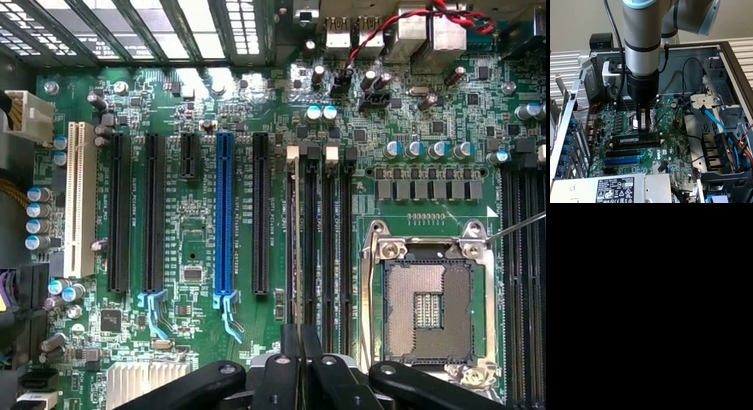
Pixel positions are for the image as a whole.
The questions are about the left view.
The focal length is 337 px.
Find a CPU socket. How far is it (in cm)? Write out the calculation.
Location: (427, 307)
Edge pixels: (427, 364), (429, 261)
Apparent size = sqrt((429 - 427)^2 + (364 - 261)^2) = 103 px
Physical size ≈ 5.8 cm
Distance = focal length * physical size / apparent size = 337 * 5.8 / 103 = 19.0 cm
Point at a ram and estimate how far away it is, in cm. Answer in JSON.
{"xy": [295, 239], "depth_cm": 19.2}
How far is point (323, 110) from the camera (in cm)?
19.8
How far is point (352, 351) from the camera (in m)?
0.19
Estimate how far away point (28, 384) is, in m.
0.19
